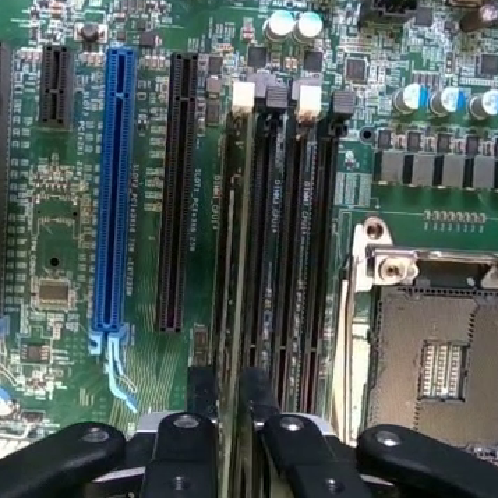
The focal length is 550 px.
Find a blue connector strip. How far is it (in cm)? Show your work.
Pixel: (108, 334)
Opposite edges: (112, 392), (113, 48)
Span in pixels = √((113 − 112)² + (392 − 48)²) = 344 px
Real span ≈ 10.8 cm
Distance from the camera = focal length × real span / span in pixels = 550 × 10.8 / 344 = 17.3 cm
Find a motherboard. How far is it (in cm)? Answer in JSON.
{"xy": [98, 162], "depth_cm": 18.2}
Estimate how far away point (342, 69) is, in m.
0.18
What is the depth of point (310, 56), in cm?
18.1
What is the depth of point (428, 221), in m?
0.19
